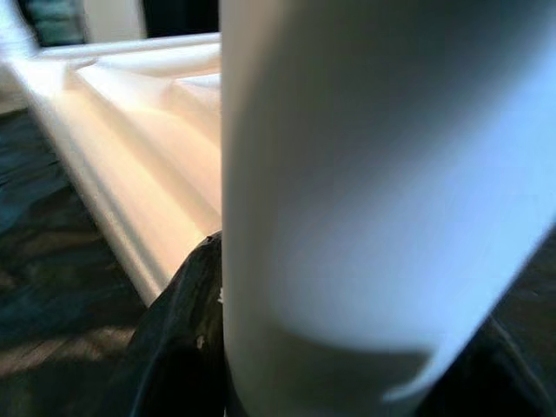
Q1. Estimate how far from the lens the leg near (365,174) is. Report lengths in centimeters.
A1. approximately 5.1 centimeters

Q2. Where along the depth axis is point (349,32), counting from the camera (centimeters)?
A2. approximately 4.5 centimeters

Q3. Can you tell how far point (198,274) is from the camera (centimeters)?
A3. approximately 6.7 centimeters

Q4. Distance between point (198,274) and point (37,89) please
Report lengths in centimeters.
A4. approximately 31.0 centimeters

